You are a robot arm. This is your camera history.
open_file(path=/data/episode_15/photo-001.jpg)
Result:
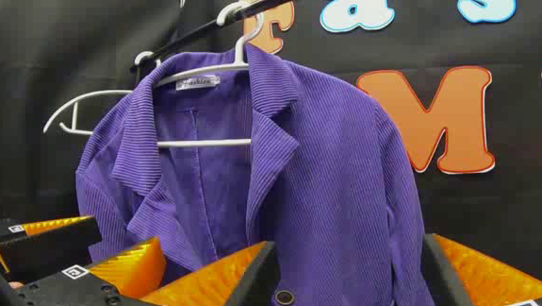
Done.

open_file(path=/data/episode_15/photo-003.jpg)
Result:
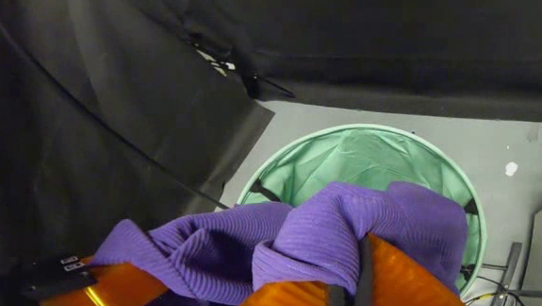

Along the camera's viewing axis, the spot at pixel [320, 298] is 3.9 inches out.
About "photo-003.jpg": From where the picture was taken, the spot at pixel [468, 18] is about 20.7 inches away.
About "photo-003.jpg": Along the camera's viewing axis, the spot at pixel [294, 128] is 41.5 inches out.
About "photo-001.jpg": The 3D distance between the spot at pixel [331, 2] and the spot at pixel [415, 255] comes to 37.1 inches.
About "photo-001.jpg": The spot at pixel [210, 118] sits 16.1 inches from the camera.
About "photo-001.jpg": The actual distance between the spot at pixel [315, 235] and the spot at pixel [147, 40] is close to 45.4 inches.
